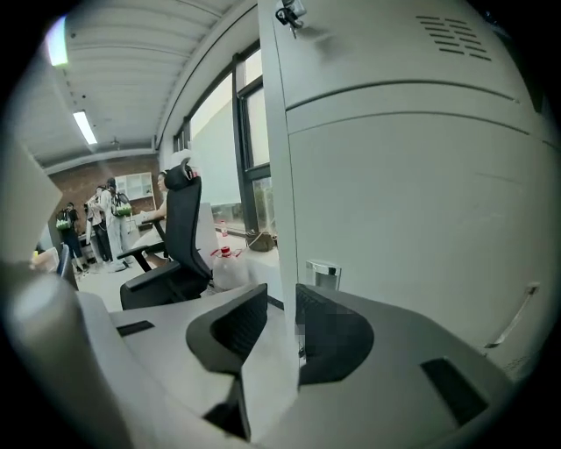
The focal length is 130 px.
quick q: the latch near (324, 274) under 30 cm from the cam? Reply YES or NO.
YES

Which is more close to camera, point (288, 285) or point (374, 141)?
point (374, 141)

Which of these is closer to the viewer: point (258, 198) or point (261, 266)?
point (261, 266)

Can you see whether point (205, 176) or point (330, 160) is farther from the camera?
point (205, 176)

